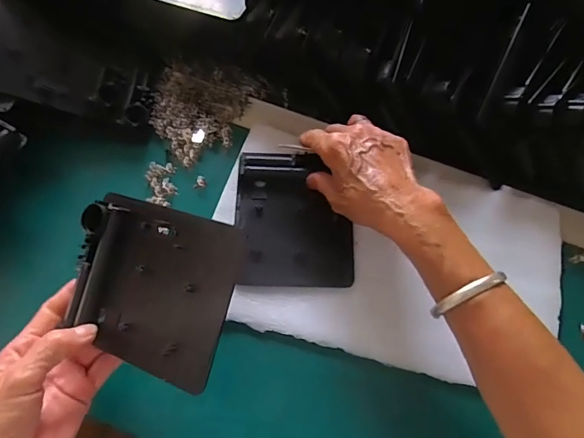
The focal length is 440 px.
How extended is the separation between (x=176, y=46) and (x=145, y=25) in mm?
39

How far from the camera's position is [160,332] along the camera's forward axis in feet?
0.981

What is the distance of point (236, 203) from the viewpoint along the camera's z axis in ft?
1.387

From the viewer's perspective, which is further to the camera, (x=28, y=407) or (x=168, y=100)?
(x=168, y=100)

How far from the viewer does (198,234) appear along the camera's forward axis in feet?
0.988

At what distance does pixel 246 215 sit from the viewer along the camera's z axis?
1.375ft

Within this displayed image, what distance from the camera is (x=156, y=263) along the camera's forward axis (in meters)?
0.312

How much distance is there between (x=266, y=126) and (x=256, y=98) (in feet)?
0.142

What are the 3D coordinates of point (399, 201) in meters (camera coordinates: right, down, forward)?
(0.079, -0.013, 0.324)

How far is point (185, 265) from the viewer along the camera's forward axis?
0.986ft

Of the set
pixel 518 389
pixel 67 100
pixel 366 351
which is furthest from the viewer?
pixel 67 100

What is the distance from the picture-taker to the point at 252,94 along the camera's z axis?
0.483m

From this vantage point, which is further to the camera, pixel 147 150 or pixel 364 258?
pixel 147 150

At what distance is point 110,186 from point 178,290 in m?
0.186

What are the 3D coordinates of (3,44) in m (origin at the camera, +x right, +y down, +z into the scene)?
(-0.277, -0.167, 0.421)

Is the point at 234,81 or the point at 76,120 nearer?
the point at 76,120

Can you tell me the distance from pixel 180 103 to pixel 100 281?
8.69 inches

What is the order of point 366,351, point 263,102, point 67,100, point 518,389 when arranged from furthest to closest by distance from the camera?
1. point 263,102
2. point 67,100
3. point 366,351
4. point 518,389

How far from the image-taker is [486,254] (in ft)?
1.356

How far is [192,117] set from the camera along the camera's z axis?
46.1 centimetres

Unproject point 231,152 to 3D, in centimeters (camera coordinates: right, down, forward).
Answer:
(-6.3, -6.9, 45.3)

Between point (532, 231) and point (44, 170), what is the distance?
470 mm

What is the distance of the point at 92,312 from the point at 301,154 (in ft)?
0.764
